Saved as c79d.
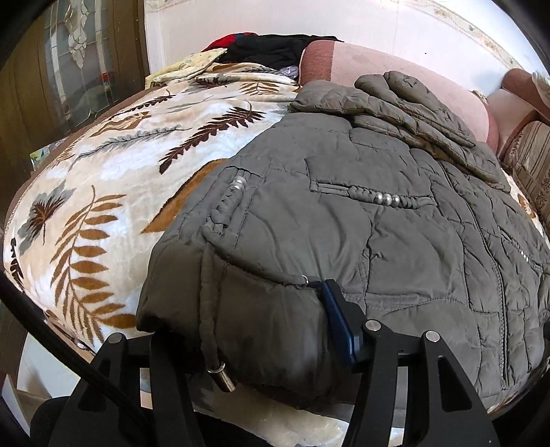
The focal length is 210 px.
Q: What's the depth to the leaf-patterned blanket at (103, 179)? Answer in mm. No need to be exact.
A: 204 mm
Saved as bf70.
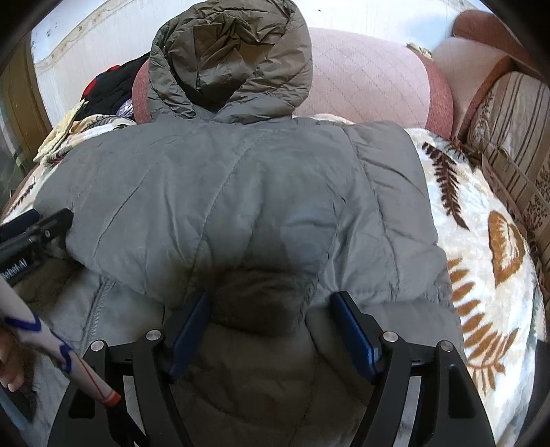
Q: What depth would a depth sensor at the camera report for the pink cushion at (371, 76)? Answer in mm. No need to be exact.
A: 283 mm
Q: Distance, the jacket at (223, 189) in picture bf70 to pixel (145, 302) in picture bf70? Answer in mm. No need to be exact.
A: 88 mm
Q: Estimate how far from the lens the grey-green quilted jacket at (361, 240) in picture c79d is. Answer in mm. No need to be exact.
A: 137 mm
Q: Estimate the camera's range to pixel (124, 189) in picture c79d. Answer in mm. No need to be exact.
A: 188 mm
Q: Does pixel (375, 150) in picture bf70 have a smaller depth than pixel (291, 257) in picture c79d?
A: no
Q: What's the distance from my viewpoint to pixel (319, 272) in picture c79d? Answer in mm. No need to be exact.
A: 119 mm
